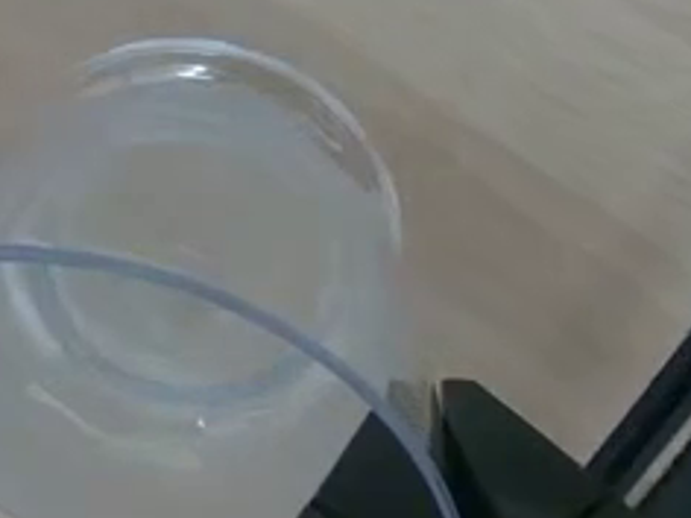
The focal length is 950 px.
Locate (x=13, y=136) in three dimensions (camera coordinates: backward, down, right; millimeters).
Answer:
(-165, -22, -58)

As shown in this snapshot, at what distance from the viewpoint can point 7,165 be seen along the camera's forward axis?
16.4cm

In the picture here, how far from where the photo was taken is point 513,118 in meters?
0.167

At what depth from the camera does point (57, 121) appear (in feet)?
0.535

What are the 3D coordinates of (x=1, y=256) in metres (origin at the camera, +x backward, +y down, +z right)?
(-0.162, 0.000, -0.059)

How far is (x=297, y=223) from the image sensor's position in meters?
0.163

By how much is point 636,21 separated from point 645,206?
33 millimetres

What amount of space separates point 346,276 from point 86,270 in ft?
0.146

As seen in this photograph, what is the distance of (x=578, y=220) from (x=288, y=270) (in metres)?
0.054

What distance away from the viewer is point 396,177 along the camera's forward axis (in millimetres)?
169

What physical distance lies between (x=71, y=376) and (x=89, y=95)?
5.0 centimetres

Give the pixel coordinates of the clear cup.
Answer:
(150, 376)

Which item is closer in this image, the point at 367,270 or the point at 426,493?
the point at 426,493

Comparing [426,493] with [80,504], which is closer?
[426,493]

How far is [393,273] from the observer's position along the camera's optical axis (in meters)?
0.173

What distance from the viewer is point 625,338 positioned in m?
0.180

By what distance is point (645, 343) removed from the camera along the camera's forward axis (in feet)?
0.590
